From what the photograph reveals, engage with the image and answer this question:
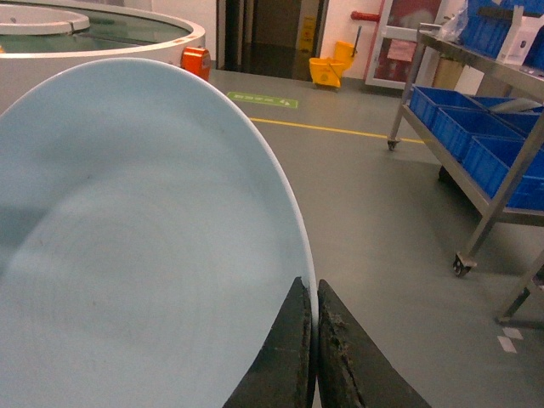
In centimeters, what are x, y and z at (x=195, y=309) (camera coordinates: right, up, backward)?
(-2.8, -3.5, -12.0)

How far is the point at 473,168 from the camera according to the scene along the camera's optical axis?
5.562ft

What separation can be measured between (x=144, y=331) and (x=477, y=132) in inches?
98.04

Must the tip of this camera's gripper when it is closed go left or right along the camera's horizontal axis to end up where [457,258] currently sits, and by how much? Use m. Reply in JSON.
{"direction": "right", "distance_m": 0.872}

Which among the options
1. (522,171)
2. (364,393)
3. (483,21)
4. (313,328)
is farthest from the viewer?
(483,21)

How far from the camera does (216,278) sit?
119 mm

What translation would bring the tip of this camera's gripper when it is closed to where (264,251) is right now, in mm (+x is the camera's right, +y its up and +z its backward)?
(-13, 10, -8)

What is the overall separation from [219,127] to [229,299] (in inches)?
2.28

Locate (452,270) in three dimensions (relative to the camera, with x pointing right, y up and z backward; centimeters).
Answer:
(87.8, -29.6, -168.1)

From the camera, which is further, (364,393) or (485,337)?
(485,337)

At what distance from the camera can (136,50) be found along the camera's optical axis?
3.740 feet

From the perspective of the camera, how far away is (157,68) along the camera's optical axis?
11.6 centimetres

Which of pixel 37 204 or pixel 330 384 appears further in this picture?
pixel 37 204

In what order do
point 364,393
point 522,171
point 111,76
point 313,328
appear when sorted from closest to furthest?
point 364,393, point 313,328, point 111,76, point 522,171

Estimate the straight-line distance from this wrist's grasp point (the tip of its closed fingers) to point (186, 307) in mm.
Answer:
47

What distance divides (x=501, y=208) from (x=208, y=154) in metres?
1.629

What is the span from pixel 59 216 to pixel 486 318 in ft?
5.603

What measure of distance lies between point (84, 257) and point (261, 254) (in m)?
0.083

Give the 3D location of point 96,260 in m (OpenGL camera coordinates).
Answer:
(-0.075, -0.021, -0.142)

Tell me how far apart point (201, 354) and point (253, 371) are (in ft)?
0.186

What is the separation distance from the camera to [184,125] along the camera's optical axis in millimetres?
124

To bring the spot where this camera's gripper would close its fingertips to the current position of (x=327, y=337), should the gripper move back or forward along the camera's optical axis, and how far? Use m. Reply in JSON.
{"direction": "back", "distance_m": 0.024}

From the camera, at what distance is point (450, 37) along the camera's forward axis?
2.106 meters

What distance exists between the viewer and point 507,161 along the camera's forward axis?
5.911 feet

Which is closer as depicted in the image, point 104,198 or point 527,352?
point 104,198

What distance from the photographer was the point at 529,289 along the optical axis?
4.225ft

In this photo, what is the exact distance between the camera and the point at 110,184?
144mm
